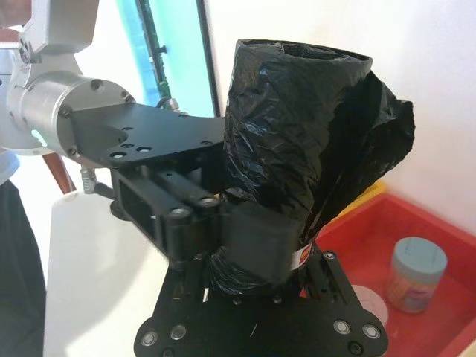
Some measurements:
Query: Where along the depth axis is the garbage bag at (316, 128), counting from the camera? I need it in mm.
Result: 79mm
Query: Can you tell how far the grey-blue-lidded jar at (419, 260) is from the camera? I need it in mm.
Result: 303mm
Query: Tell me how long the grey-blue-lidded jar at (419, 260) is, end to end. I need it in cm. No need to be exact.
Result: 9cm
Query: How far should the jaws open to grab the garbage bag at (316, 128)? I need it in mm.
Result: 56mm
